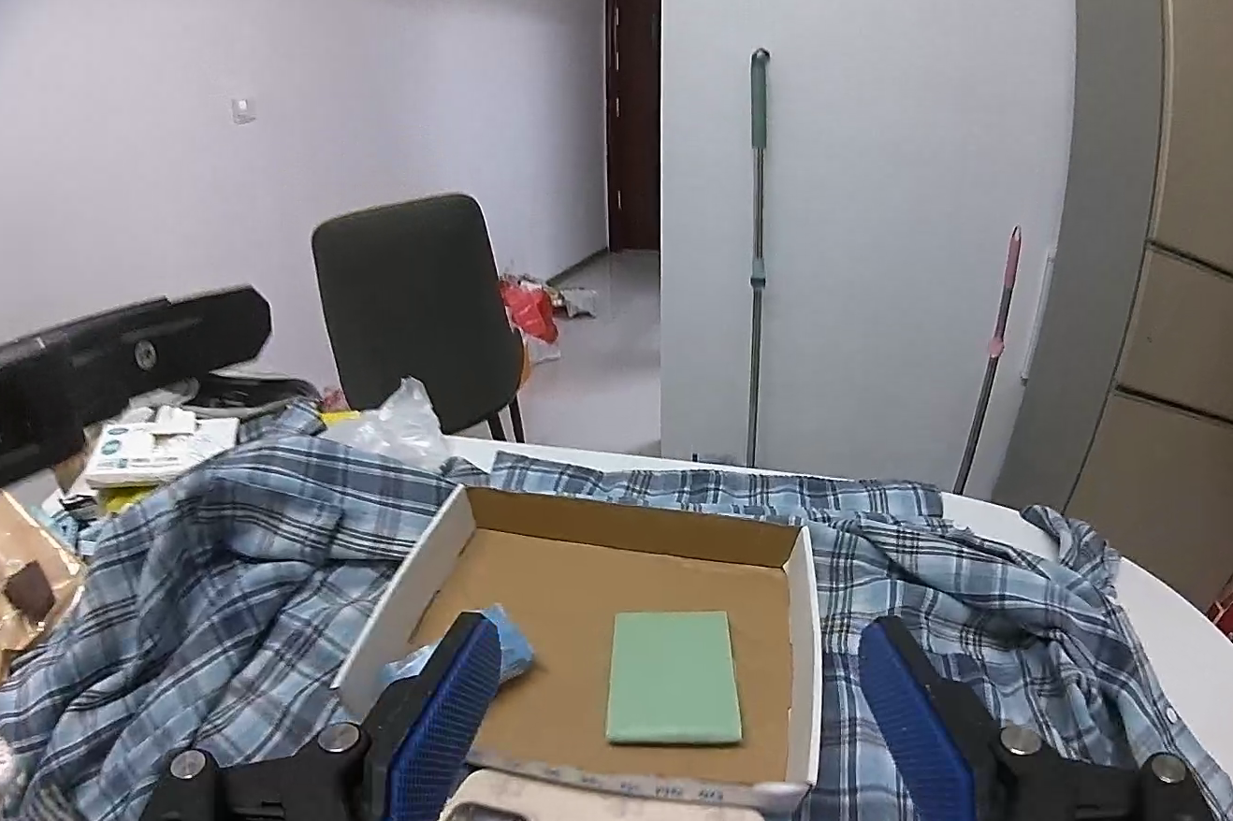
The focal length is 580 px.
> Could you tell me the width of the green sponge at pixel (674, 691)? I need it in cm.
Around 6.9cm.
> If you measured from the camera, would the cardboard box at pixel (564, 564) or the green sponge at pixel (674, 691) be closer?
The green sponge.
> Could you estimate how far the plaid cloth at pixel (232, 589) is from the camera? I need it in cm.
Around 30.6cm.
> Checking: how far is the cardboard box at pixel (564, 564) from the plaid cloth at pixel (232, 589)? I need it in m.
Around 0.245m.
